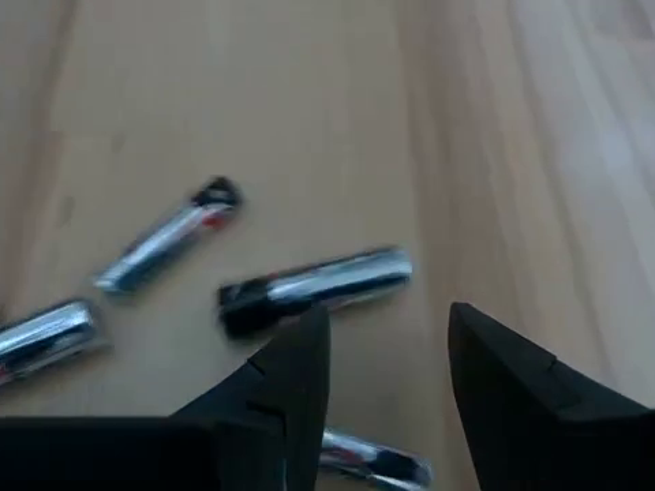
Estimate depth: pixel (594,237). Use millimetres. Roughly is fine.
=> 141 millimetres
What's the length of the vector from pixel (150,87) to pixel (416,206) in millimetres? Roughly is fine.
=> 93 millimetres
From where this photo was taken, how far away is pixel (150,87) in millimetres? Roughly is fine.
=> 143 millimetres
Looking at this photo, is pixel (309,360) or pixel (538,71) farther from where the picture was taken?
=> Pixel (538,71)
depth check: pixel (541,398) beyond pixel (416,206)?
=> No
Camera-to-pixel (441,108) range in millimetres? Roughly is fine.
=> 155 millimetres
Estimate the true distance between pixel (538,71) and pixel (594,237). Use millimetres. Roughly is fine.
=> 70 millimetres
